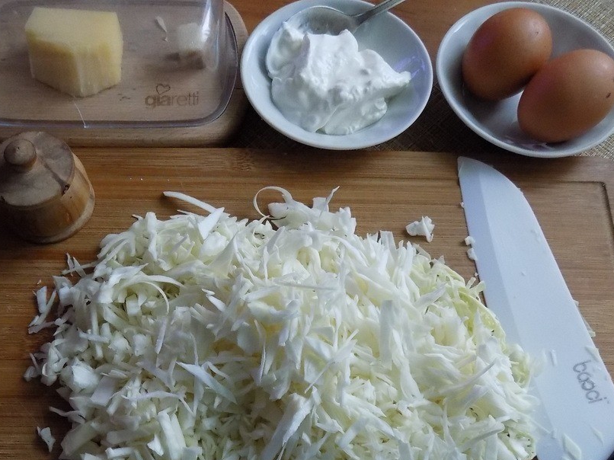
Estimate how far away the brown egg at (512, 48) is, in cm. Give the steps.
Opposite edges: (506, 9), (506, 97)
Physical size ≈ 5.2 cm
Apparent size = 97 − 9 = 88 px
Focal length ≈ 720 px
Depth = focal length × physical size / apparent size = 720 × 5.2 / 88 = 42.5 cm
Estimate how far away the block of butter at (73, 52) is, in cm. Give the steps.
Opposite edges: (28, 52), (123, 52)
Physical size ≈ 5.8 cm
Apparent size = 123 − 28 = 95 px
Depth = focal length × physical size / apparent size = 720 × 5.8 / 95 = 44.0 cm
